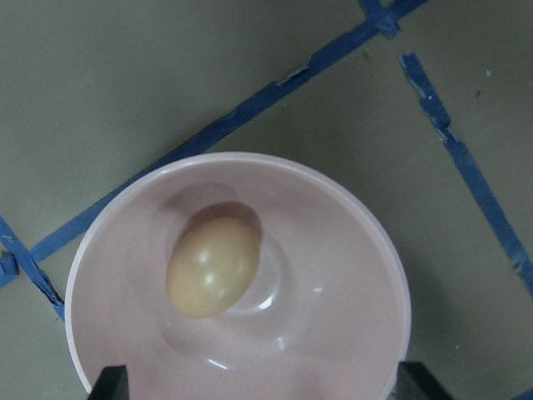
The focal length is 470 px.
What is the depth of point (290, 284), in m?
0.261
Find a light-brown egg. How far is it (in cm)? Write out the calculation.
Pixel: (213, 267)
Edge pixels: (213, 219), (213, 315)
Apparent size = 315 − 219 = 96 px
True size ≈ 4.8 cm
Depth = focal length × true size / apparent size = 470 × 4.8 / 96 = 23.5 cm
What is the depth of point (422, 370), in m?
0.139
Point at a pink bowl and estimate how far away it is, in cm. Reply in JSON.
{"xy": [341, 371], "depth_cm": 23.2}
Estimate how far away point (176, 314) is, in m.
0.262
